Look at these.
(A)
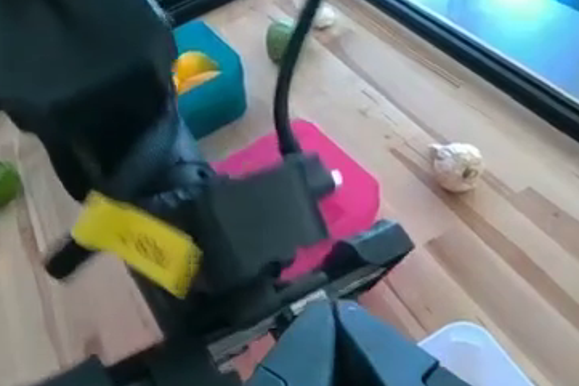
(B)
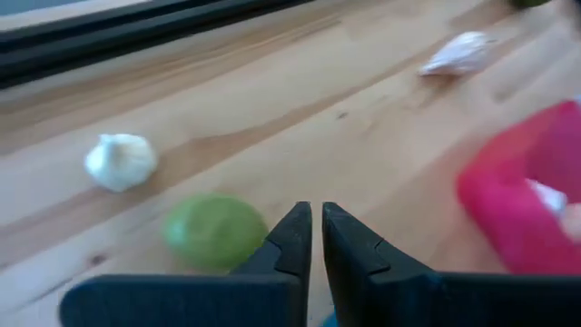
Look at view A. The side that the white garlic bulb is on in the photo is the right.
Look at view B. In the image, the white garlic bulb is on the left.
